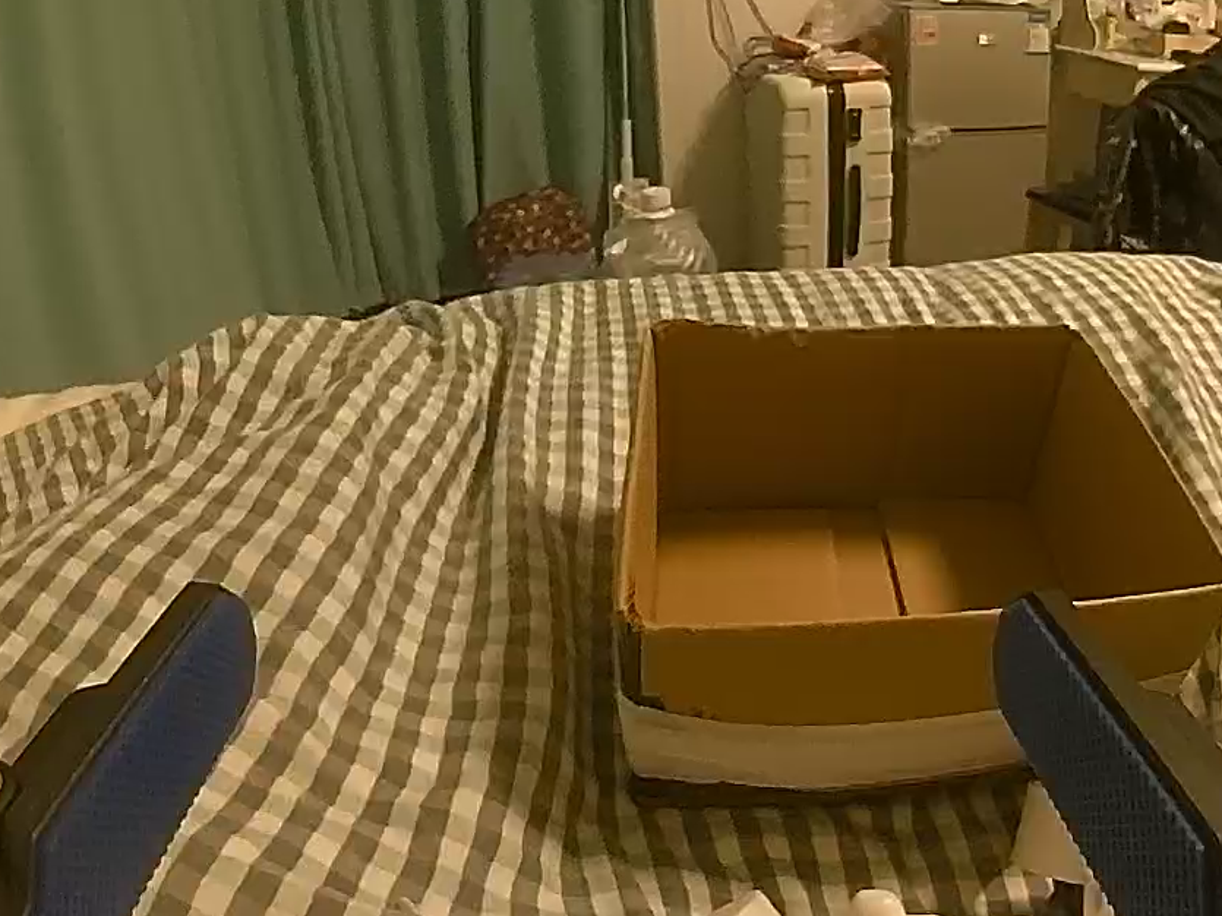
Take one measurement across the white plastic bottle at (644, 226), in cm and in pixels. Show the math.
Actual size ≈ 18.9 cm
Endpoints: (608, 228), (697, 224)
Size in pixels = √((697 − 608)² + (228 − 224)²) = 89 px
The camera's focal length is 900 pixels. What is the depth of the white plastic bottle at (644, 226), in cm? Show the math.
Depth = focal length × actual size / size in pixels = 900 × 18.9 / 89 = 191.1 cm
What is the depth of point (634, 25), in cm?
229.2
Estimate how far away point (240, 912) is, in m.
0.186
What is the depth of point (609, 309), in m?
0.665
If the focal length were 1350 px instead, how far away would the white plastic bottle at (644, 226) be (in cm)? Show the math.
Depth = focal length × actual size / size in pixels = 1350 × 18.9 / 89 = 286.7 cm
